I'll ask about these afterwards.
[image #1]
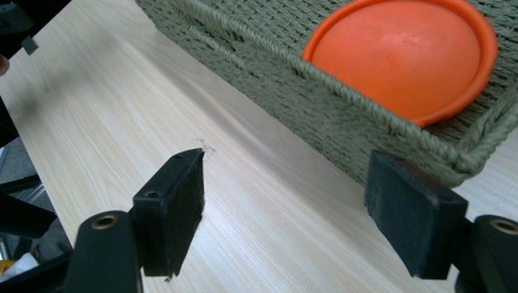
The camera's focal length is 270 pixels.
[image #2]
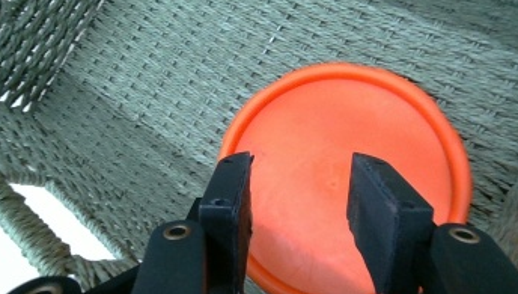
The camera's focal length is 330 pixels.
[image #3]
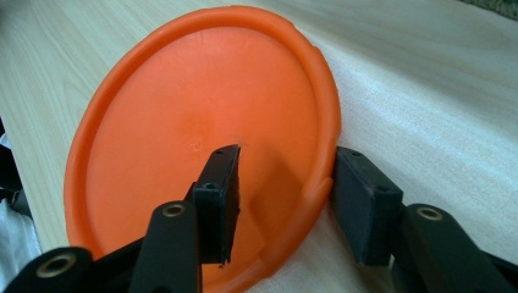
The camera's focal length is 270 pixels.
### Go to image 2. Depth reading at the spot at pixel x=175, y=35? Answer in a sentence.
The depth at the spot at pixel x=175, y=35 is 0.294 metres.

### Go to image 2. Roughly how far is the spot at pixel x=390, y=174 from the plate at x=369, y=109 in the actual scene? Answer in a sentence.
The real-world distance between the spot at pixel x=390, y=174 and the plate at x=369, y=109 is approximately 0.122 metres.

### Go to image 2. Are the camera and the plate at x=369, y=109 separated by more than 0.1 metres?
Yes.

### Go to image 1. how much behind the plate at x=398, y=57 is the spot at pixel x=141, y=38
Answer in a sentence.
From the viewpoint, the spot at pixel x=141, y=38 is farther than the plate at x=398, y=57 by approximately 0.154 metres.

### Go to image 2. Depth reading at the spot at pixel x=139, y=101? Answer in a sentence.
Measured from the camera, the spot at pixel x=139, y=101 is 0.291 metres away.

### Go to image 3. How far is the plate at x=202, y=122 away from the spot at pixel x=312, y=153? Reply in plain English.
Straight-line distance, the plate at x=202, y=122 to the spot at pixel x=312, y=153: 0.065 metres.

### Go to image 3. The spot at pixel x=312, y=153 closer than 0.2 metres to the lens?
Yes.

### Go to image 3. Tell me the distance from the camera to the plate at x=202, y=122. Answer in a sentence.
Looking through the camera, the plate at x=202, y=122 is about 0.136 metres away.

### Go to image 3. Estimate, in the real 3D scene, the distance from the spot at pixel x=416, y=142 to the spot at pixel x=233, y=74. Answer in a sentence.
Between the spot at pixel x=416, y=142 and the spot at pixel x=233, y=74, the distance is 0.087 metres.

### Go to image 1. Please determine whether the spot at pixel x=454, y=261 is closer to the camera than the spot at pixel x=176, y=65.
Yes.

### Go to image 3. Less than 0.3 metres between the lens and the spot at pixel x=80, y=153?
Yes.

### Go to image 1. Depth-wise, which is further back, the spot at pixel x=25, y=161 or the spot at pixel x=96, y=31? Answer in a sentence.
Checking the spot at pixel x=25, y=161 against the spot at pixel x=96, y=31, the farther from the camera turns out to be the spot at pixel x=25, y=161.

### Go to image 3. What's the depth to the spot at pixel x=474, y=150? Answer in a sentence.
The z-distance from the camera to the spot at pixel x=474, y=150 is 0.098 metres.

